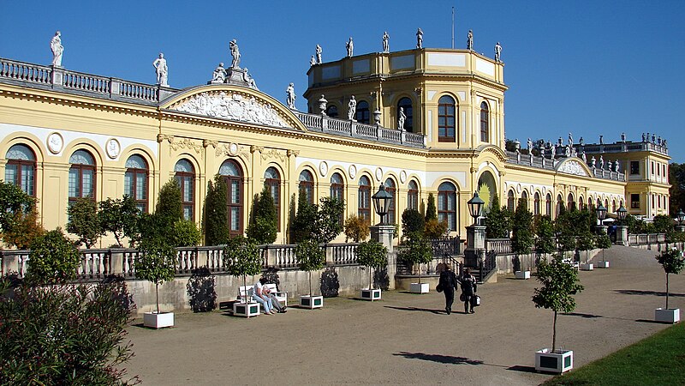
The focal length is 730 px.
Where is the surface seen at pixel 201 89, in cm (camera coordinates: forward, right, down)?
(2855, -554, -406)

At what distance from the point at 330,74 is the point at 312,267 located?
25675 mm

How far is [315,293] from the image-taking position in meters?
25.0

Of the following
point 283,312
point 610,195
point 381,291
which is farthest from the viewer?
point 610,195

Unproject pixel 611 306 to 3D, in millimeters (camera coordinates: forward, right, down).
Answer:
(23516, 8729, 3678)

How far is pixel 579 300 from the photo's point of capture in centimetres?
2508

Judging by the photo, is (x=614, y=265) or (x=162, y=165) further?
(x=614, y=265)

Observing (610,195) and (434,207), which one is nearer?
(434,207)

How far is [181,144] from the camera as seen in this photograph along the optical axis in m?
28.1

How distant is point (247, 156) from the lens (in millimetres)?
31156

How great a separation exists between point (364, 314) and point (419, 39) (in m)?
25.7

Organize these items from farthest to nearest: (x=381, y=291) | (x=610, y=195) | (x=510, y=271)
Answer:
(x=610, y=195) > (x=510, y=271) > (x=381, y=291)

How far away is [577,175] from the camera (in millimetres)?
63562

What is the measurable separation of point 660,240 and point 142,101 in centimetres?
4655

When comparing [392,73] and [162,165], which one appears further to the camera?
[392,73]

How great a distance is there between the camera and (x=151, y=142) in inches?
1064

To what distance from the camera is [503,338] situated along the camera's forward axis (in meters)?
17.3

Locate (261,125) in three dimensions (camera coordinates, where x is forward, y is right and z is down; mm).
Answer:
(31359, -3498, -2906)

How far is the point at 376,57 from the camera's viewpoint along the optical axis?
44.3 m

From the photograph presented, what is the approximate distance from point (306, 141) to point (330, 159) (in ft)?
7.07

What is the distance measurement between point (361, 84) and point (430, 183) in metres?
7.57

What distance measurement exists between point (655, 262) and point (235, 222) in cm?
2662

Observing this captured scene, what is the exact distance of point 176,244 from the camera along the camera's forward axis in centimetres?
2258
